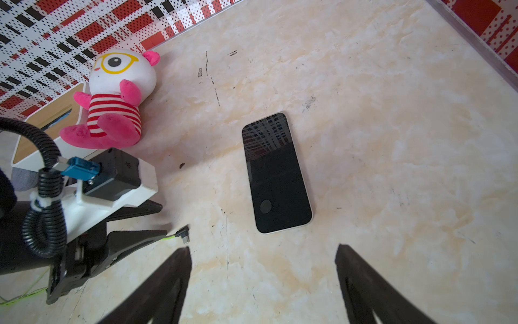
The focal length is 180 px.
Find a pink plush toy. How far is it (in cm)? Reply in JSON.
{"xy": [123, 76], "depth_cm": 32.1}
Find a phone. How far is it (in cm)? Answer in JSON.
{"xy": [278, 188], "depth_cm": 23.6}
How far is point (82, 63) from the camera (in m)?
0.504
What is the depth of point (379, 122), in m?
0.233
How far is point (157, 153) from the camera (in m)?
0.332
